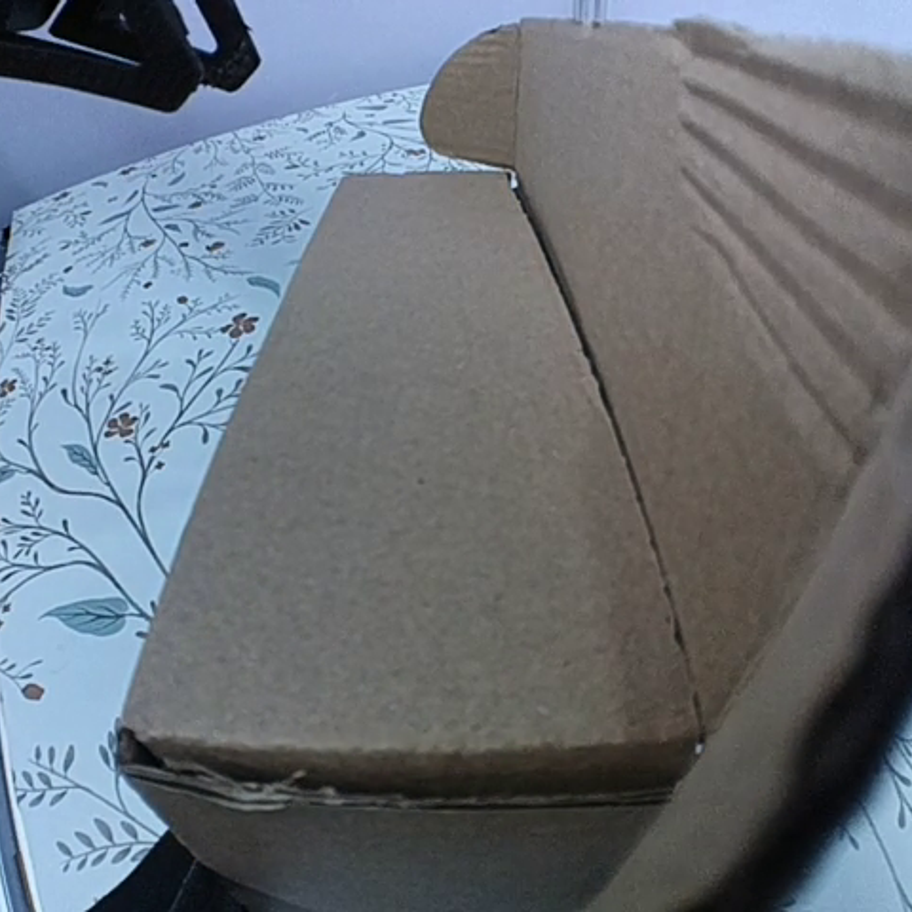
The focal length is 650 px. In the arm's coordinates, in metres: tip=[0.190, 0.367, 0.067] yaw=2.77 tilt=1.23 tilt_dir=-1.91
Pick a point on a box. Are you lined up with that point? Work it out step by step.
Box: pixel (557, 607)
Going straight down, the gripper lands at: (418, 785)
Offset right in the picture ≈ 0.017 m
Offset up in the picture ≈ 0.000 m
Picture right, in the arm's axes = (cos(yaw), sin(yaw)) = (cos(2.77), sin(2.77)) = (-0.932, 0.363)
Picture up, in the arm's axes = (-sin(yaw), cos(yaw)) = (-0.363, -0.932)
Move = offset right × picture right + offset up × picture up = 0.017 × (-0.932, 0.363) + 0.000 × (-0.363, -0.932) = (-0.016, 0.006) m
Goal = tip + move = (0.190, 0.367) + (-0.016, 0.006) = (0.174, 0.373) m
Length of the move = √((-0.016)² + 0.006²) = 0.017 m
Lined up (within 0.02 m)? 0.017 < 0.02, so yes
